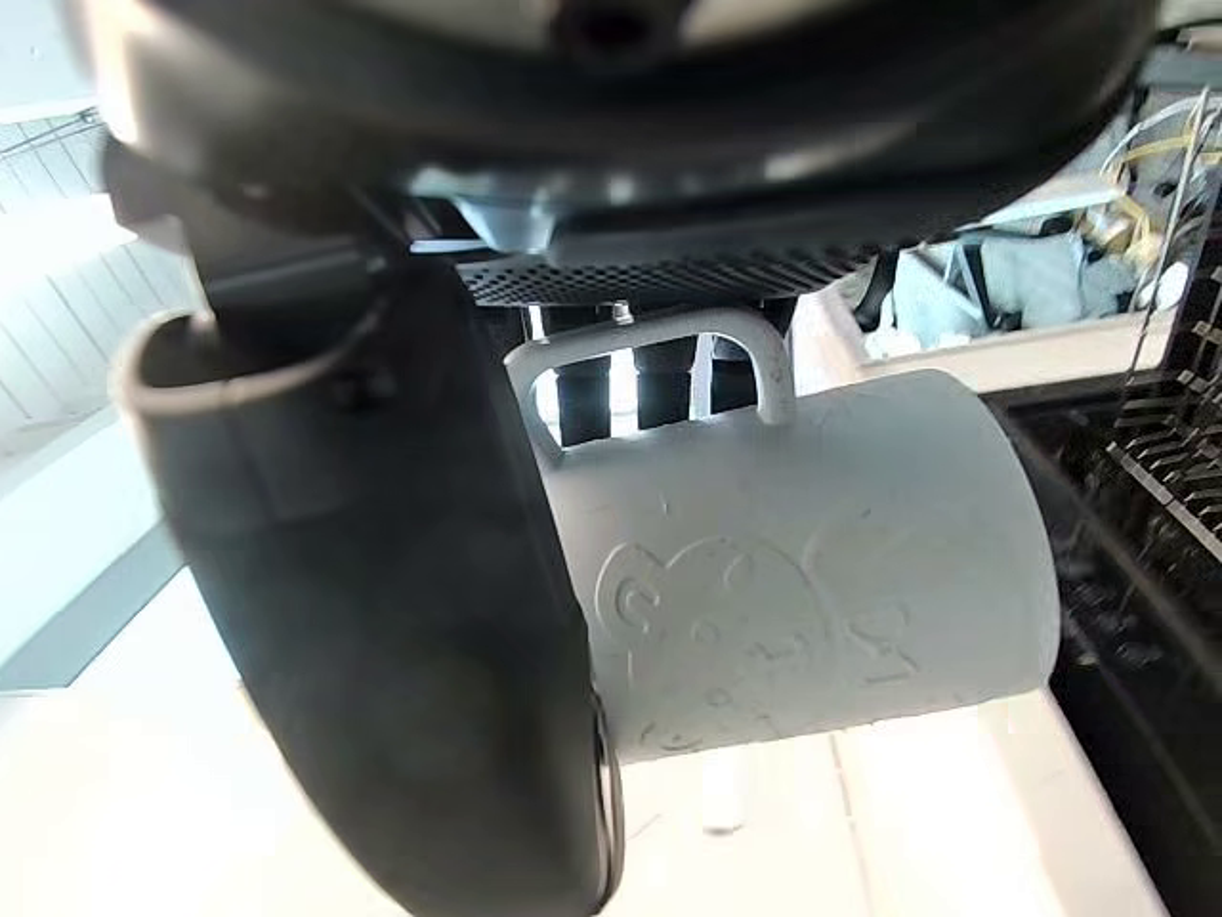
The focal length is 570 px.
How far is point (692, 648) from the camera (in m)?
0.090
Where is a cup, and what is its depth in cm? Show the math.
Location: (820, 572)
Edge pixels: (753, 316), (828, 731)
Span in pixels = sqrt((828 - 753)^2 + (731 - 316)^2) = 422 px
True span ≈ 7.0 cm
Depth = focal length * true span / span in pixels = 570 * 7.0 / 422 = 9.5 cm
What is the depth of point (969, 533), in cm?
9.1
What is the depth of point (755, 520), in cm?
9.4
